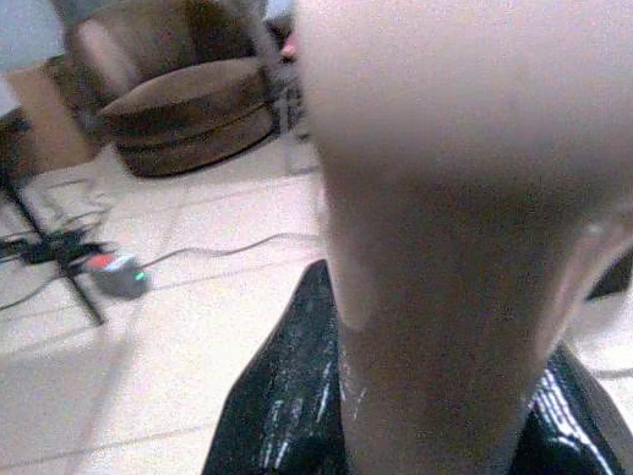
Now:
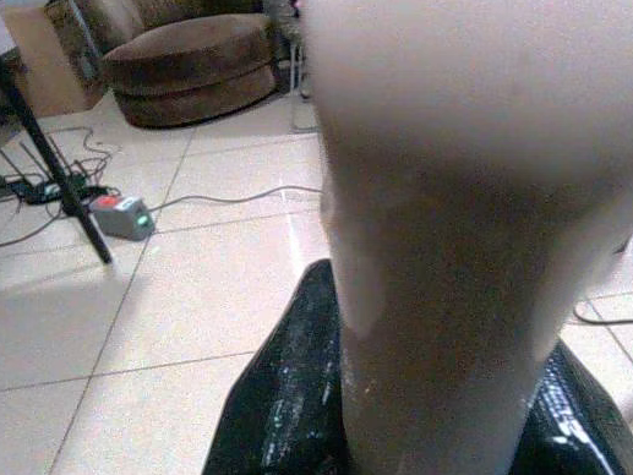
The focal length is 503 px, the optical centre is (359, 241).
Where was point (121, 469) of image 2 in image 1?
out of view
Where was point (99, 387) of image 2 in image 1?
[88, 462]
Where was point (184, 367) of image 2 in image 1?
[174, 438]
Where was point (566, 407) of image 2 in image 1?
on the gripper
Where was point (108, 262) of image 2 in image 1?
[102, 323]
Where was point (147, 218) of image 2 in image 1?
[143, 274]
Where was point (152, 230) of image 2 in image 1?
[147, 287]
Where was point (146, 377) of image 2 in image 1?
[135, 450]
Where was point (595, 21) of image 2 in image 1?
out of view
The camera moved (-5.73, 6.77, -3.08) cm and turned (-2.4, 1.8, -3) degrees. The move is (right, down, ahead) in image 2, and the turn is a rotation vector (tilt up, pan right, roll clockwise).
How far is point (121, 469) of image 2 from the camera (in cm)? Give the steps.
Match in image 1: out of view, so can't triangulate
Depth ≈ 84.3 cm
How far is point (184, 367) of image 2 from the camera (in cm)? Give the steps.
Match in image 1: (174, 438)
Lens distortion: small
With the camera's turn undone = (174, 438) rotated by (2.4, -1.8, 3) degrees = (149, 406)
Parallax in y = 406 - 367 = 39 px
Pixels from centre = 406 - 241 = 165 px
Depth = (focal length * move down - pixels from centre * move ahead) / parallax = (503 * 6.77 - 165 * (-3.08)) / 39 = (3405.31 - (-508.2)) / 39 = 3913.51 / 39 = 100.3 cm
